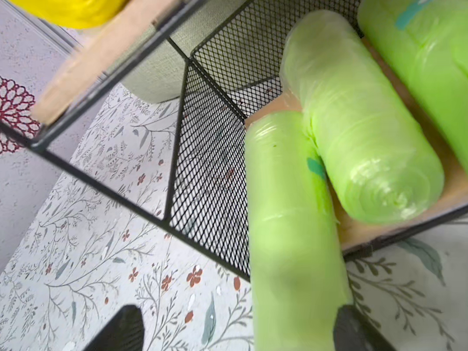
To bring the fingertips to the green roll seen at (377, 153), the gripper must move 2 in right, 1 in up and 2 in forward.
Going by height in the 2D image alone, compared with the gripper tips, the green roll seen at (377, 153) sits higher.
